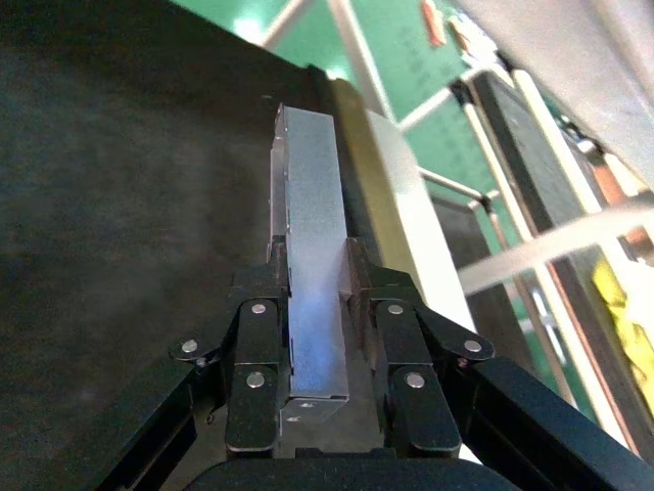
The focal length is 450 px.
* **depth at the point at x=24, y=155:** 216 millimetres
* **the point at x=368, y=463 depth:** 74 millimetres
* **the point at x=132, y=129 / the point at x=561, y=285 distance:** 863 millimetres
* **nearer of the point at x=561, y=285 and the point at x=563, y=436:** the point at x=563, y=436
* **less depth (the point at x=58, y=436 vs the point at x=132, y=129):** the point at x=58, y=436
